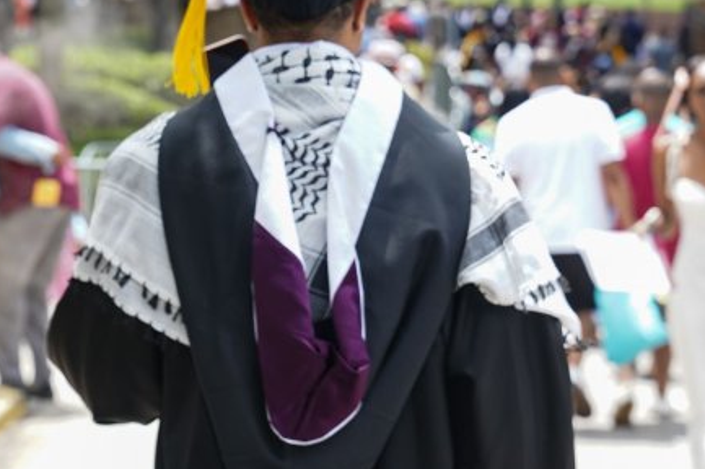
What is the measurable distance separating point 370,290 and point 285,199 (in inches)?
7.3

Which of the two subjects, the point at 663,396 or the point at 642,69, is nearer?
the point at 663,396

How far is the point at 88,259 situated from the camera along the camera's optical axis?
9.62ft

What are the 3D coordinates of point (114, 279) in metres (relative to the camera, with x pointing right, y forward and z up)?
(-0.37, 2.87, -0.07)

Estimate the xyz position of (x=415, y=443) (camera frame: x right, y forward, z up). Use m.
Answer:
(0.10, 2.83, -0.32)

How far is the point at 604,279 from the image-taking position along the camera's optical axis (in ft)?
10.6

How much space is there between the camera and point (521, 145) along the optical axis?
781cm

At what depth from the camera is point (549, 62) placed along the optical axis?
8211mm

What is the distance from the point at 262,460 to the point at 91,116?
1673cm

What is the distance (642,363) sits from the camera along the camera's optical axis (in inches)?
433

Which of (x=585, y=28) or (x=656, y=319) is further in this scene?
(x=585, y=28)

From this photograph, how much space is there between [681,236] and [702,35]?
2113 centimetres

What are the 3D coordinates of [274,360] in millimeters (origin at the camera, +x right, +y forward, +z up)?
(-114, 2721, -185)

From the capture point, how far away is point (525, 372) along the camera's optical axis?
9.37 feet

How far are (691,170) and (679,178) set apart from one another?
0.06m

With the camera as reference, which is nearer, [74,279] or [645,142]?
[74,279]

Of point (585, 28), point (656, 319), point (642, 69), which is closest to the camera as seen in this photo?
point (656, 319)

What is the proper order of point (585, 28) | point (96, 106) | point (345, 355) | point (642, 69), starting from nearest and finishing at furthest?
point (345, 355) → point (642, 69) → point (96, 106) → point (585, 28)

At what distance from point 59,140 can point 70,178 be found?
190 mm

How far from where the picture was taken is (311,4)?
2898mm

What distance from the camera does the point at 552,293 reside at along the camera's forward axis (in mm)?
2865

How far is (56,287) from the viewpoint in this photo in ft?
31.0

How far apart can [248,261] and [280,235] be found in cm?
8
